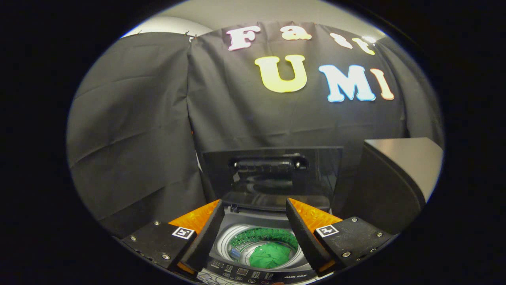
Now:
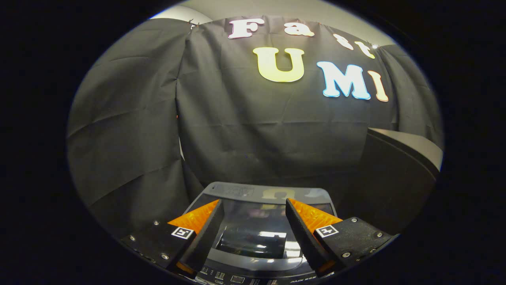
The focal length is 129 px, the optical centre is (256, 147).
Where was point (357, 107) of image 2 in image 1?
[363, 109]
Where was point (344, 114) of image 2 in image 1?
[351, 118]
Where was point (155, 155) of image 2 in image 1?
[174, 169]
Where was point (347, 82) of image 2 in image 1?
[351, 85]
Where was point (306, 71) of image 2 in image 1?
[309, 77]
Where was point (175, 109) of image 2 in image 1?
[189, 126]
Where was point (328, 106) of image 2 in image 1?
[334, 111]
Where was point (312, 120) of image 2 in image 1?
[319, 127]
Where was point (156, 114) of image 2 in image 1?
[171, 132]
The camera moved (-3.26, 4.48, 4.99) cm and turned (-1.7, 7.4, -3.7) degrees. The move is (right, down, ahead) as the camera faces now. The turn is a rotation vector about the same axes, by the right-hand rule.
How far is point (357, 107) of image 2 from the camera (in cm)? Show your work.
Match in image 1: (363, 109)
Lens distortion: too large to triangulate
Depth by eye ≈ 59.3 cm
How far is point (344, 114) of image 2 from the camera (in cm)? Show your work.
Match in image 1: (351, 118)
Lens distortion: too large to triangulate
Depth by eye ≈ 63.3 cm
